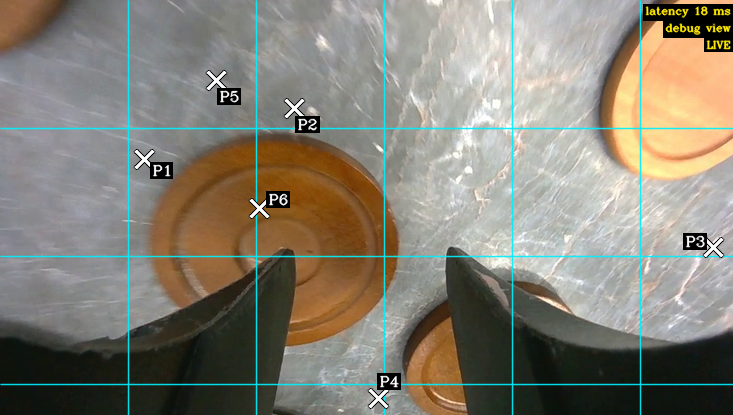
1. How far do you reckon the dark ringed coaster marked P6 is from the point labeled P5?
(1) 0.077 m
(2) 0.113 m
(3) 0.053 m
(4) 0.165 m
3
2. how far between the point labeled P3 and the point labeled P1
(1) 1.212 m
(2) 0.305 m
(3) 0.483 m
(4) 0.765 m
2
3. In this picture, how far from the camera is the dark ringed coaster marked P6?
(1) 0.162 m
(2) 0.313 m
1
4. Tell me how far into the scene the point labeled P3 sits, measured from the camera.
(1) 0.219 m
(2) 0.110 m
1
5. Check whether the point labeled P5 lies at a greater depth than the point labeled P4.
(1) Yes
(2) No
2
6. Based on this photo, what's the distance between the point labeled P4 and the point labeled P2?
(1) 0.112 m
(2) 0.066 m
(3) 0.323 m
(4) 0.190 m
4
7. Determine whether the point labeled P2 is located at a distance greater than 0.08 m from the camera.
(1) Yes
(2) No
1
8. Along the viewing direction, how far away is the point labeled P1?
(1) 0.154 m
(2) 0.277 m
1
